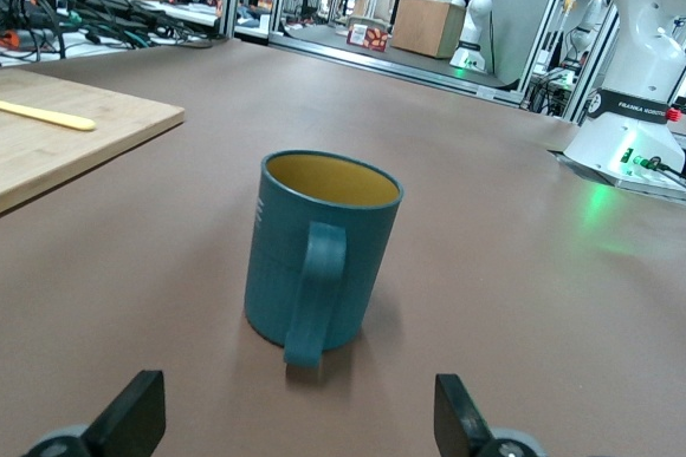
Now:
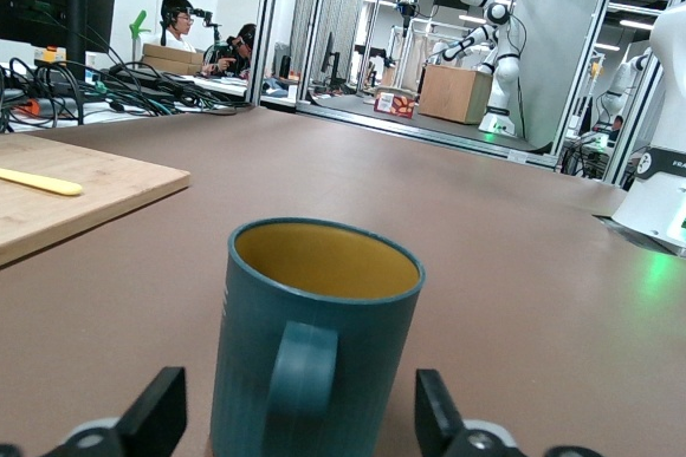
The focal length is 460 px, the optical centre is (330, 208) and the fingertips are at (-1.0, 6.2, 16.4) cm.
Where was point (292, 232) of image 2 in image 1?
[304, 161]
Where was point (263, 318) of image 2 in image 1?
[292, 220]
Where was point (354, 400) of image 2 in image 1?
[354, 277]
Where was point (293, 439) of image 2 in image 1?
[319, 297]
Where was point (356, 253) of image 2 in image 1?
[352, 176]
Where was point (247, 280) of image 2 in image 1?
[279, 193]
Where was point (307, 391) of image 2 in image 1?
[329, 264]
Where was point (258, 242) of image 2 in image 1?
[281, 168]
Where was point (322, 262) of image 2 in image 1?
[328, 183]
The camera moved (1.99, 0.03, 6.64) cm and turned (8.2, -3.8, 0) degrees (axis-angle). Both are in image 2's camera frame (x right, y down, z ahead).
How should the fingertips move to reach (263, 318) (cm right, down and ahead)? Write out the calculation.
In image 1: (292, 220)
Lens distortion: small
Corrected for the turn = (292, 220) rotated by (-8.2, 3.8, 0) degrees = (322, 286)
Shift in x = 322 - 263 = 59 px
Pixels from centre = 322 - 330 = -8 px
Depth = (focal length * move right - pixels from centre * move ahead) / shift = (460 * 1.99 - (-8) * 6.64) / 59 = (915.4 - (-53.12)) / 59 = 968.52 / 59 = 16.4 cm
Right of the camera = (x - centre x) * depth / focal length = (263 - 330) * 16.4 / 460 = -2.4 cm
Down from the camera = (y - centre y) * depth / focal length = (318 - 208) * 16.4 / 460 = 3.9 cm
From the fingertips = (right, down, depth) - fingertips = (-2.4, 3.9, 16.4) - (-1.0, 6.2, 16.4) = (-1.4, -2.3, 0.0) cm
Between the fingers? no
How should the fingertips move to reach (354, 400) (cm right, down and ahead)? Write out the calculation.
In image 1: (354, 277)
Lens distortion: small
Corrected for the turn = (354, 277) rotated by (-8.2, 3.8, 0) degrees = (386, 347)
Shift in y = 347 - 400 = -53 px
Pixels from centre = 347 - 208 = 139 px
Depth = (focal length * move down - pixels from centre * move ahead) / shift = (460 * 0.03 - 139 * 6.64) / (-53) = (13.8 - 922.96) / (-53) = -909.16 / (-53) = 17.2 cm
Right of the camera = (x - centre x) * depth / focal length = (354 - 330) * 17.2 / 460 = 0.9 cm
Down from the camera = (y - centre y) * depth / focal length = (400 - 208) * 17.2 / 460 = 7.2 cm
From the fingertips = (right, down, depth) - fingertips = (0.9, 7.2, 17.2) - (-1.0, 6.2, 16.4) = (1.9, 1.0, 0.8) cm
Between the fingers? maybe
